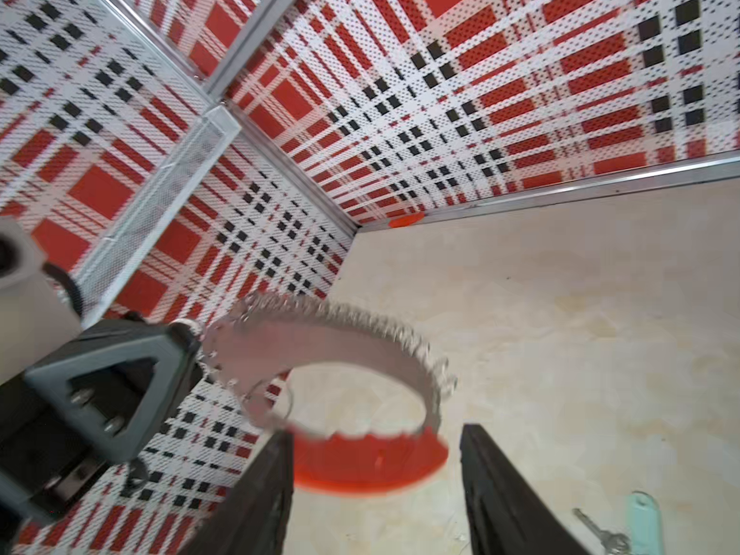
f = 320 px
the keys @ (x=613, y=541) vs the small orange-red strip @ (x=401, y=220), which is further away The small orange-red strip.
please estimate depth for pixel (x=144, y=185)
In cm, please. 63.4 cm.
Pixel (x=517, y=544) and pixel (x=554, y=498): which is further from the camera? Pixel (x=554, y=498).
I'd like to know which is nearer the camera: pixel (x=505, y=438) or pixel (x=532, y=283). Pixel (x=505, y=438).
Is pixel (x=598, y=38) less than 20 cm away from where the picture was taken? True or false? False.
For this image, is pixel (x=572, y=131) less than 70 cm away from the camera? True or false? True.
